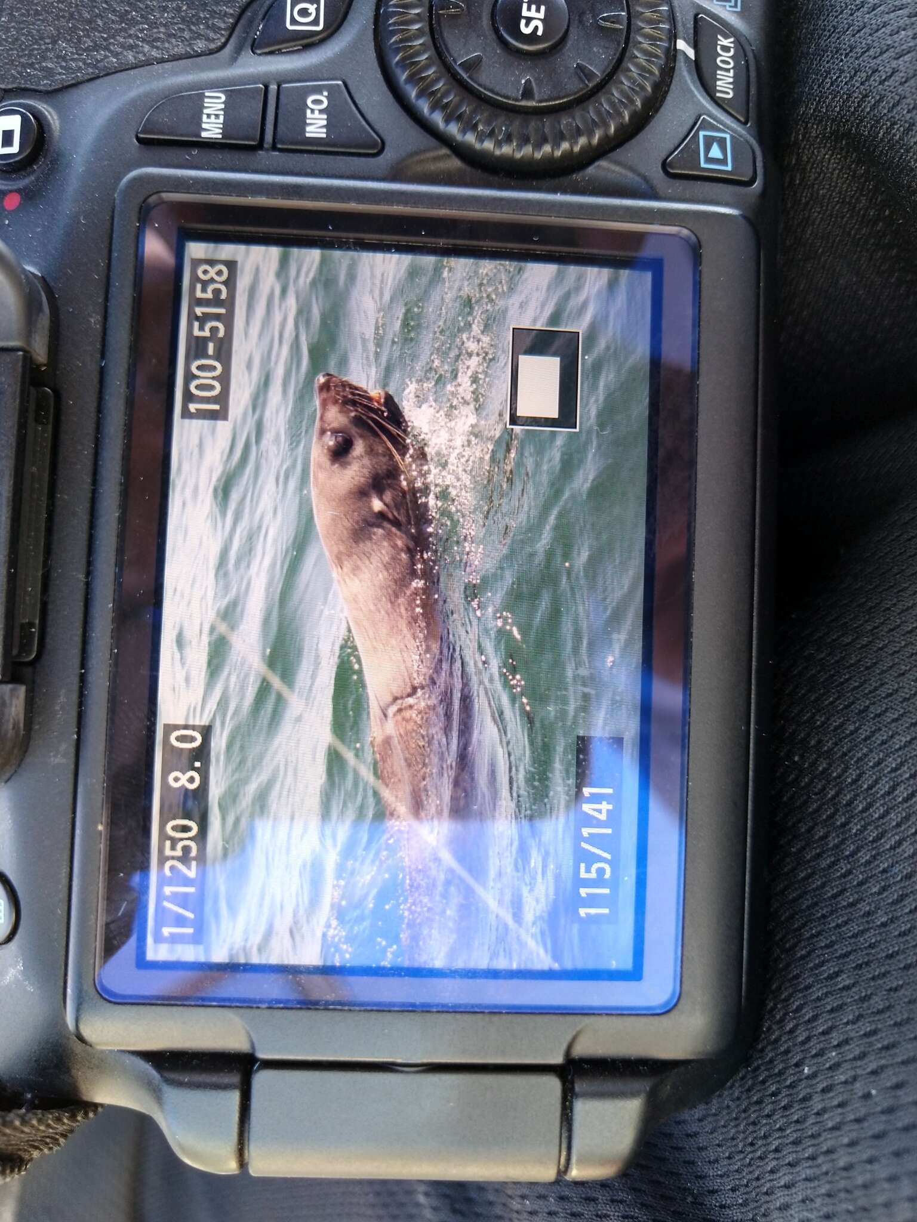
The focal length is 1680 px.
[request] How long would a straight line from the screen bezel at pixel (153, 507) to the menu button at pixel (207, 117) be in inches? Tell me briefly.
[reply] Around 1.3 inches.
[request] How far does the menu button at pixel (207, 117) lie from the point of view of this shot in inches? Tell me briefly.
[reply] Its depth is about 5.6 inches.
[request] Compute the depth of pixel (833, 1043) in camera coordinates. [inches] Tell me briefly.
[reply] I'd say 5.4 inches.
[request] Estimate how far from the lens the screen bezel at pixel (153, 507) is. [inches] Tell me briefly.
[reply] Roughly 5.5 inches from the viewpoint.
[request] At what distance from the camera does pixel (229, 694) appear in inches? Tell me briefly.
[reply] Around 5.5 inches.
